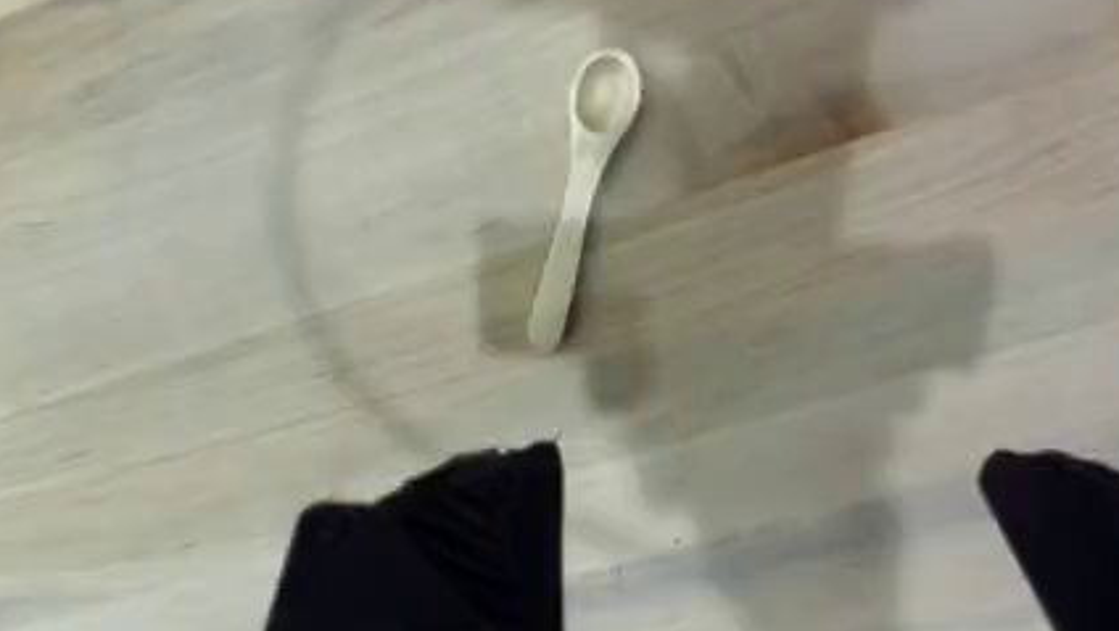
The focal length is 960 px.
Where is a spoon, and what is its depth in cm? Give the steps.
Pixel: (608, 77)
Edges: (528, 329), (620, 51)
Apparent size = √((620 − 528)² + (329 − 51)²) = 293 px
Real size ≈ 10.6 cm
Distance from the camera = focal length × real size / apparent size = 960 × 10.6 / 293 = 34.7 cm
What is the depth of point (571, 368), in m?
0.375
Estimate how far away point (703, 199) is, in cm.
35.1
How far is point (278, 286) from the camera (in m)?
0.373
